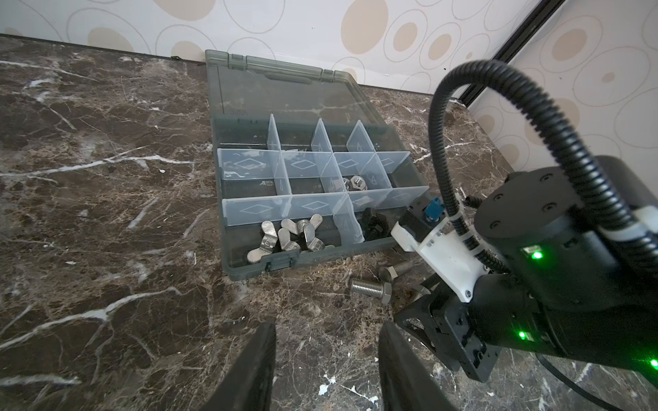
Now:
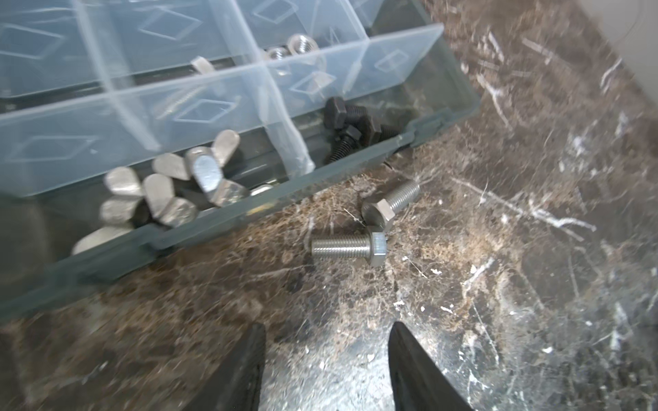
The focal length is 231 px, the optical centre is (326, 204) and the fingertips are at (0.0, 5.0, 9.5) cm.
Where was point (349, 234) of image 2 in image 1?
[371, 281]
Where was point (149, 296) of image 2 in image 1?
[267, 288]
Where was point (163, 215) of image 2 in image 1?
[286, 249]
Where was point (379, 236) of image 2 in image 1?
[389, 285]
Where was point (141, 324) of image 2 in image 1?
[262, 302]
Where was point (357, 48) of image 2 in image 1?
[386, 190]
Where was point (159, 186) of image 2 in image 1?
[284, 234]
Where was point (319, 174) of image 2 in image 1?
[358, 246]
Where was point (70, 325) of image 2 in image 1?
[231, 292]
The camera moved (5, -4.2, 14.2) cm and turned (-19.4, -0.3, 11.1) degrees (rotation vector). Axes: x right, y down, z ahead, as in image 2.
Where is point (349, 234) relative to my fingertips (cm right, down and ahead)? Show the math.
Match in image 1: (371, 281)
Lens distortion: small, but non-square pixels can throw off triangulation
Estimated depth ≈ 17.6 cm
Right of the camera = (x - centre x) * depth / focal length = (349 - 326) * 17.6 / 231 = 1.8 cm
Down from the camera = (y - centre y) * depth / focal length = (234 - 204) * 17.6 / 231 = 2.3 cm
Offset = (right, down, depth) - fingertips = (1.8, 2.3, 17.6) - (0.0, 5.0, 9.5) = (1.8, -2.7, 8.1) cm
Between the fingers? no
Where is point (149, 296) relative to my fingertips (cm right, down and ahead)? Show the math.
Match in image 1: (267, 288)
Lens distortion: small
Without the rotation = (267, 288) rotated by (19.4, 0.3, -11.1) degrees = (281, 216)
Shift in x = 281 - 149 = 132 px
Pixels from centre = 281 - 326 = -45 px
Depth = (focal length * move right - pixels from centre * move ahead) / shift = (231 * 5 - (-45) * 14.2) / 132 = (1155 - (-639)) / 132 = 1794 / 132 = 13.6 cm
Right of the camera ≈ -10.4 cm
Down from the camera ≈ 5.1 cm
Offset = (right, down, depth) - fingertips = (-10.4, 5.1, 13.6) - (0.0, 5.0, 9.5) = (-10.4, 0.1, 4.1) cm
Between the fingers? no
